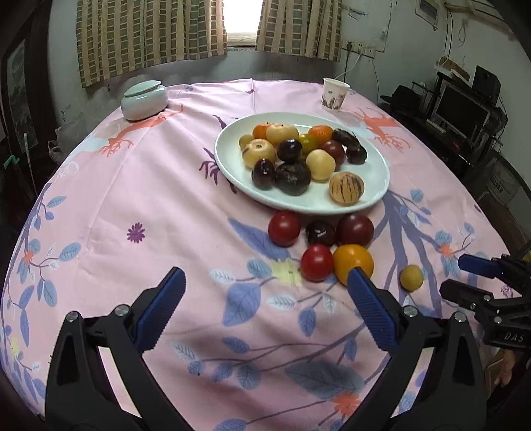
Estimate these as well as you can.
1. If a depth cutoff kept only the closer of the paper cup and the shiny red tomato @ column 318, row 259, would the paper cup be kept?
no
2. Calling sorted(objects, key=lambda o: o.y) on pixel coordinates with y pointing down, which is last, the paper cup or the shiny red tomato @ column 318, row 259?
the shiny red tomato
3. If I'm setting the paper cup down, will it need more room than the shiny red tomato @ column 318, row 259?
yes
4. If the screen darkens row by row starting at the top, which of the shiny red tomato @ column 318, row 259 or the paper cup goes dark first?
the paper cup
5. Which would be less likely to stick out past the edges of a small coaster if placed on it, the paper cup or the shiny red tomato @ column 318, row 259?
the shiny red tomato
